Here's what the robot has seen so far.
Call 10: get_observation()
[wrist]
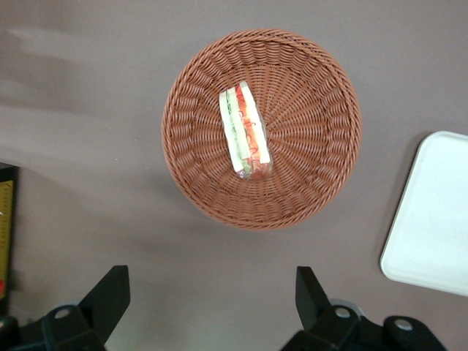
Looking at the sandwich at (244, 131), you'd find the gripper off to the left in this shot.
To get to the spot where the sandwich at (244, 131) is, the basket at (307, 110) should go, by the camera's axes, 10.1 centimeters to the left, 4.7 centimeters down and 7.6 centimeters back.
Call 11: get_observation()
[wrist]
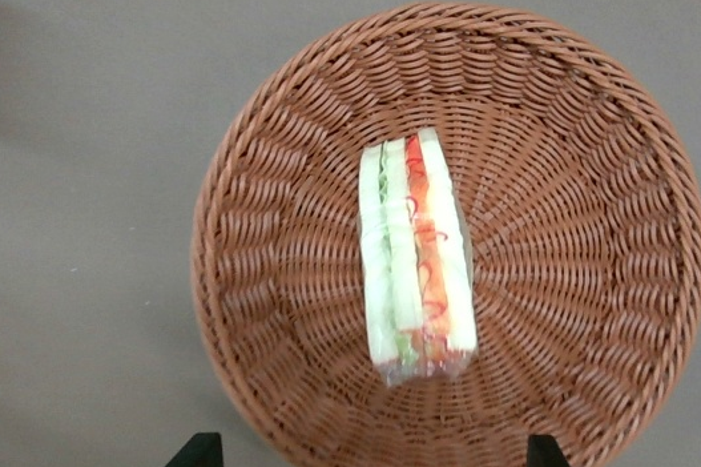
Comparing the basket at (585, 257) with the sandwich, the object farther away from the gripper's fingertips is the basket.
